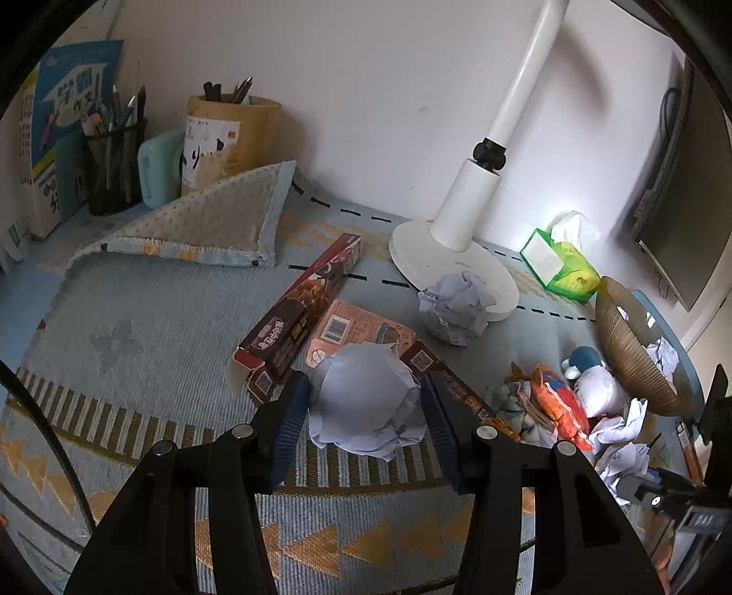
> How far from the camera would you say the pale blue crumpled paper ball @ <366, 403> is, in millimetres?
102 millimetres.
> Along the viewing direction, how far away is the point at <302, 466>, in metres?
That's 0.115 metres.
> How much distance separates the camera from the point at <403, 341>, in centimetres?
The depth is 16.4 centimetres.
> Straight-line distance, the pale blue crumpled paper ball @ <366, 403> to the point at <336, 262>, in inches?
Somewhere around 5.1 inches.
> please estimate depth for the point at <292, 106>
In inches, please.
Depth: 9.6 inches.
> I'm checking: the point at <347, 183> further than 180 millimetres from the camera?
yep
